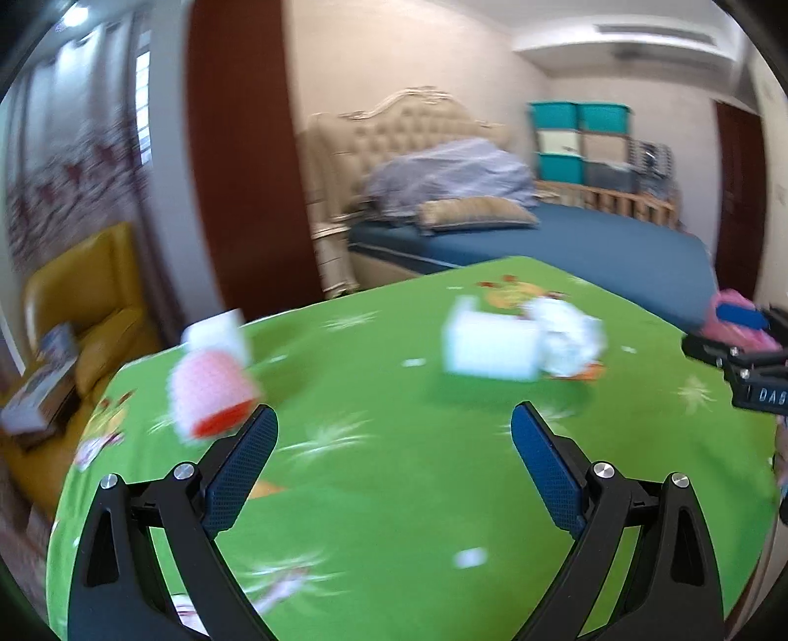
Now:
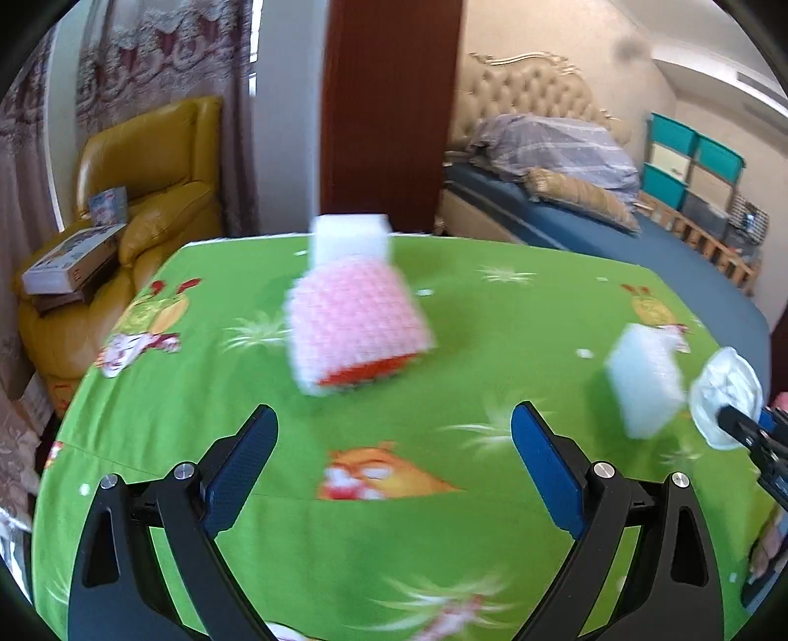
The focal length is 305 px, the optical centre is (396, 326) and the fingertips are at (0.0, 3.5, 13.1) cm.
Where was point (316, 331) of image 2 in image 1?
[186, 404]
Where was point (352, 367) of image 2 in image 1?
[208, 421]
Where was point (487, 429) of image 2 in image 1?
[308, 444]
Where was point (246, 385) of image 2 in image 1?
[162, 452]
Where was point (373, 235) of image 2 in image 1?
[223, 330]
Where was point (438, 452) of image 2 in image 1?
[272, 466]
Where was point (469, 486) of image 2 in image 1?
[293, 486]
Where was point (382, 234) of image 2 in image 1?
[233, 327]
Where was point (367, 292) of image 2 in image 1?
[206, 371]
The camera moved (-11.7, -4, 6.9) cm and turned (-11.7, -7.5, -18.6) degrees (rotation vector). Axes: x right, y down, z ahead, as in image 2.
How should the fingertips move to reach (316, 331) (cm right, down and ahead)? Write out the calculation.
In image 1: (186, 404)
Lens distortion: too large to triangulate
Depth by eye: about 17.2 cm
Right of the camera = (x - centre x) * depth / focal length = (316 - 396) * 17.2 / 305 = -4.5 cm
Down from the camera = (y - centre y) * depth / focal length = (331 - 326) * 17.2 / 305 = 0.3 cm
Offset = (right, down, depth) - fingertips = (-4.5, 0.3, 17.2) - (0.0, 3.5, 13.1) = (-4.5, -3.2, 4.1) cm
Between the fingers? no
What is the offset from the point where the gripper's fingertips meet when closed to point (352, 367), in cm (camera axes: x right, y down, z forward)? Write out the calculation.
In image 1: (208, 421)
Lens distortion: too large to triangulate
Depth by eye: about 17.1 cm
Right of the camera = (x - centre x) * depth / focal length = (352 - 396) * 17.1 / 305 = -2.5 cm
Down from the camera = (y - centre y) * depth / focal length = (367 - 326) * 17.1 / 305 = 2.3 cm
Offset = (right, down, depth) - fingertips = (-2.5, 2.3, 17.1) - (0.0, 3.5, 13.1) = (-2.5, -1.2, 4.0) cm
Between the fingers? no
